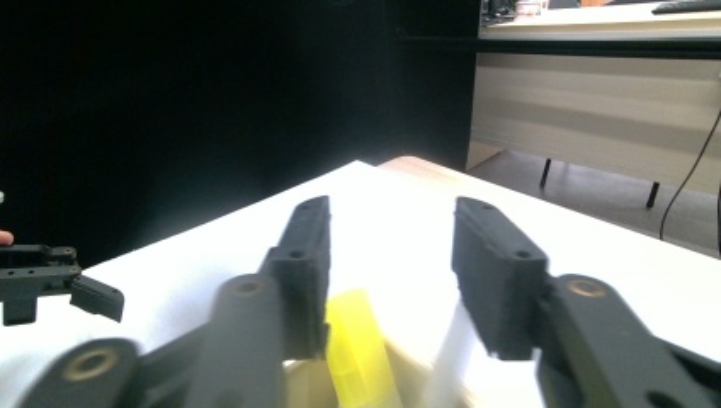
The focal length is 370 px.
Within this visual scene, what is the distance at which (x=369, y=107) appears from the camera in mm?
1011

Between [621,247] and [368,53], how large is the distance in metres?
0.780

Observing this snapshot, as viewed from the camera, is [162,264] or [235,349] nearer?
[235,349]

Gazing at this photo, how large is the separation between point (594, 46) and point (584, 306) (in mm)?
1060

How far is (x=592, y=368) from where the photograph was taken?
0.048 metres

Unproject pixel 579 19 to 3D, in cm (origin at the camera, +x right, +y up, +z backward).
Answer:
(77.5, 65.1, -129.7)

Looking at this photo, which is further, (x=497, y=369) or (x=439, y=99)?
(x=439, y=99)

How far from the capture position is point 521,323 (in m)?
0.072

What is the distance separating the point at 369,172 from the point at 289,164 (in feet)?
1.319

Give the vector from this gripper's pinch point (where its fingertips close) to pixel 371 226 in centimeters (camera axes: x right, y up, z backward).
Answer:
(0.4, -2.0, -30.6)

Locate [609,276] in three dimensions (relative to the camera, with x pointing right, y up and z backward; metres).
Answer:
(0.210, -0.061, -0.308)

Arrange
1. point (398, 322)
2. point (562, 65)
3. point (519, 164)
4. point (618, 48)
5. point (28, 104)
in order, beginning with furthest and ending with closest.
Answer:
1. point (519, 164)
2. point (562, 65)
3. point (618, 48)
4. point (28, 104)
5. point (398, 322)

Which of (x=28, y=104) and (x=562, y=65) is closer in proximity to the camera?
(x=28, y=104)

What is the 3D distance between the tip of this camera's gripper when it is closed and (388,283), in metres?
0.233

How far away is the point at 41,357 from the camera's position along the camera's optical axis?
1.017 feet

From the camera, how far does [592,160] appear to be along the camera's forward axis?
1356 mm

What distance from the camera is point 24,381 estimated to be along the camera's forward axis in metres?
0.291

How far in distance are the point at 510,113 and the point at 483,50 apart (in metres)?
0.521

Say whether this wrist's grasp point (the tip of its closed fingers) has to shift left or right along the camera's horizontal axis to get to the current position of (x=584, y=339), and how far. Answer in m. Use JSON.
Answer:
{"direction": "right", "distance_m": 0.023}

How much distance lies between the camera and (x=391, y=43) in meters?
1.012

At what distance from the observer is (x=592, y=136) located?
1324 mm

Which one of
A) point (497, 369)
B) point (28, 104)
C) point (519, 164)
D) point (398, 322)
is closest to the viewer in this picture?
point (497, 369)

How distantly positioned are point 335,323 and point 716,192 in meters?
1.440

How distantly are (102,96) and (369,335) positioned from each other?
2.349 feet

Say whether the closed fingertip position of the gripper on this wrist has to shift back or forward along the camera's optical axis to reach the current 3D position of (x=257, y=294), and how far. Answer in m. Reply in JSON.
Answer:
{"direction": "back", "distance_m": 0.042}

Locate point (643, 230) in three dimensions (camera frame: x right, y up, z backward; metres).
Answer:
(1.058, -0.101, -1.367)

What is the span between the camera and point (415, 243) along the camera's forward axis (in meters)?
0.381
